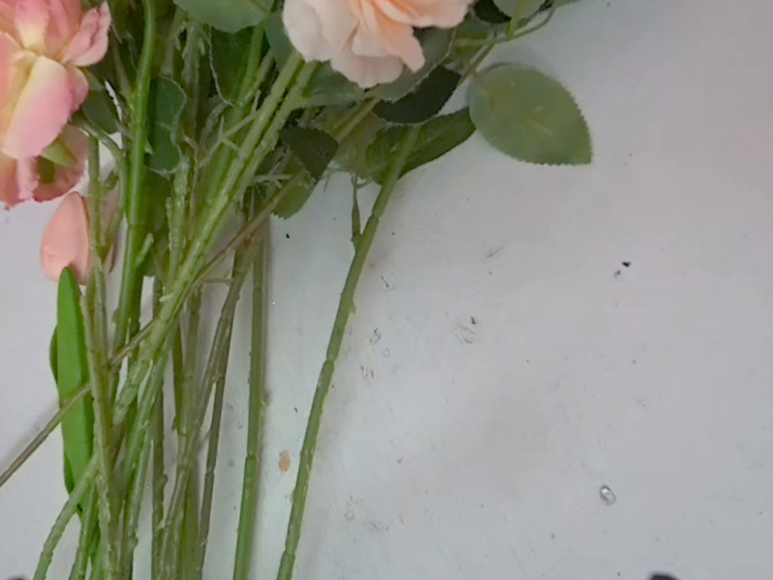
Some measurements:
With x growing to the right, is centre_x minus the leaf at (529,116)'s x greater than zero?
No.
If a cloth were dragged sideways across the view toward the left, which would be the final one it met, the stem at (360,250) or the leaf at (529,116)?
The stem.
